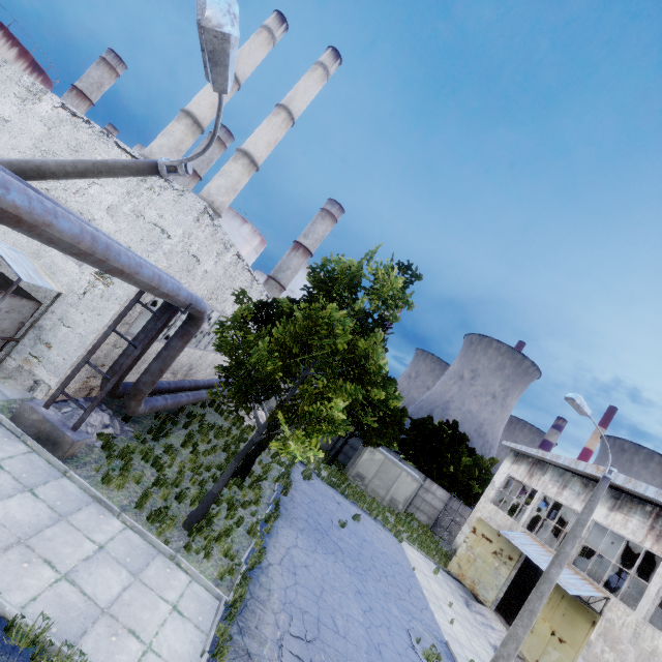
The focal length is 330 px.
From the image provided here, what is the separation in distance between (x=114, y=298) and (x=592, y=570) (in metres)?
46.7

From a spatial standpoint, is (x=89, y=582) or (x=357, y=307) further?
(x=357, y=307)

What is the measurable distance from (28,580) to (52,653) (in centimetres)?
131

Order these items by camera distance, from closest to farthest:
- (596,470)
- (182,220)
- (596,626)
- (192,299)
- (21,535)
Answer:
(21,535), (192,299), (182,220), (596,626), (596,470)

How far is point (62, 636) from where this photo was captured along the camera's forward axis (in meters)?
5.21

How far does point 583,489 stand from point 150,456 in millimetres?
22703

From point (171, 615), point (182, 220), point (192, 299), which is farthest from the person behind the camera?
point (182, 220)

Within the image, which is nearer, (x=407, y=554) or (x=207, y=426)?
(x=207, y=426)

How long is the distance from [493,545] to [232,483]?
1779 cm

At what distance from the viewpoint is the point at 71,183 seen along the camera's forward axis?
36.2 ft

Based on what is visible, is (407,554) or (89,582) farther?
(407,554)

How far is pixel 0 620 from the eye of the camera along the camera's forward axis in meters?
4.90

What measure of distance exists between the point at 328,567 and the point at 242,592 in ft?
18.0

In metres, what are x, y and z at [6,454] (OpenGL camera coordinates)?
(-7.42, -2.83, -7.57)

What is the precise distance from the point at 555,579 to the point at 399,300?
10235 mm

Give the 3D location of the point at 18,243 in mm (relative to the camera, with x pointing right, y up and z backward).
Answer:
(-10133, 2830, -10719)

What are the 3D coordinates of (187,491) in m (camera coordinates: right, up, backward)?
(-4.72, -5.30, -10.91)

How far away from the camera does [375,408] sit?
14242 millimetres

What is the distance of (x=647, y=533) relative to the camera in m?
15.0

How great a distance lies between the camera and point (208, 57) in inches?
129

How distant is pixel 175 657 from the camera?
6047mm

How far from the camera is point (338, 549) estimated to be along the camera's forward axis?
14453 millimetres

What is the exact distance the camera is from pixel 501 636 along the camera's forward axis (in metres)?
17.2
